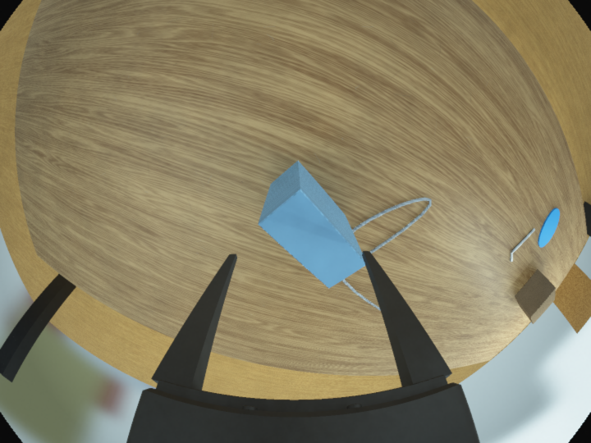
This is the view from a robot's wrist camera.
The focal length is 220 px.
* **Cam view up-or-down from the tool axis for the box @ (x=310, y=226):** Up.
* **point (x=180, y=248) left or right of hand:** Left.
* **gripper-frame offset to point (x=302, y=161):** Right 0 inches, then up 2 inches, then forward 4 inches.
* **forward gripper travel left to point (x=180, y=248):** 4 inches.
* **jaw tip to point (x=443, y=249) distance:** 10 inches.
